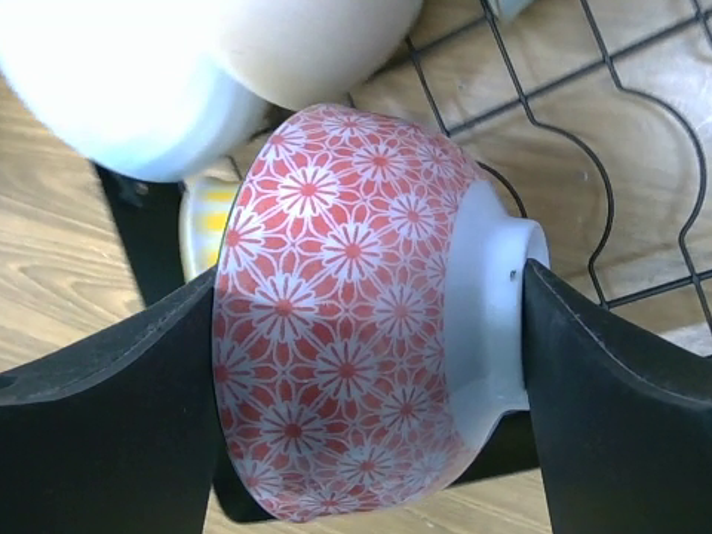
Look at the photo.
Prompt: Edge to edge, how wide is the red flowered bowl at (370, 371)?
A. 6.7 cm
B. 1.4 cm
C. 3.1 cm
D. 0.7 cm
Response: A

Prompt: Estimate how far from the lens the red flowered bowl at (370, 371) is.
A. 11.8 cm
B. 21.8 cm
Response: A

